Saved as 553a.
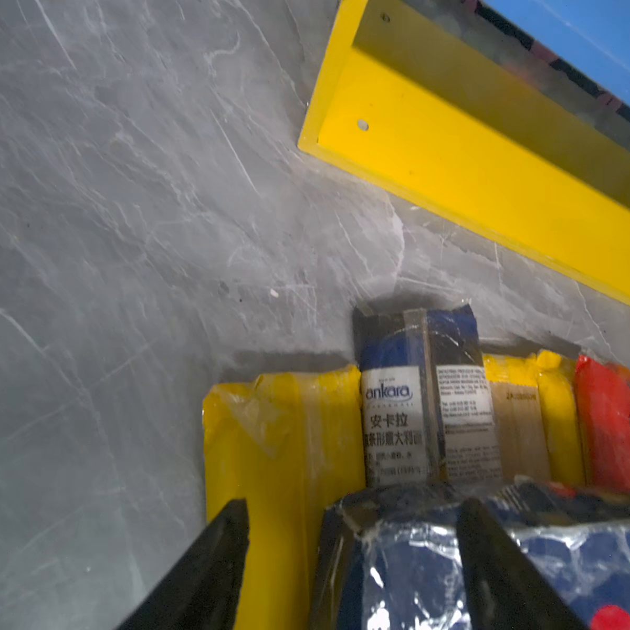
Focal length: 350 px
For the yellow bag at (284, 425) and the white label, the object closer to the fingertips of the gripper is the yellow bag.
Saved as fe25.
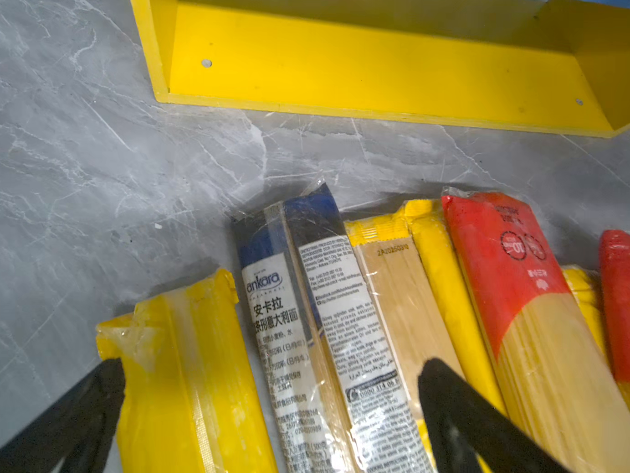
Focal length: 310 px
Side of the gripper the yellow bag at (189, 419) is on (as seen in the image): left
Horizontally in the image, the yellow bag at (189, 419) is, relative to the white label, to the left.
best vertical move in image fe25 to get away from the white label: up
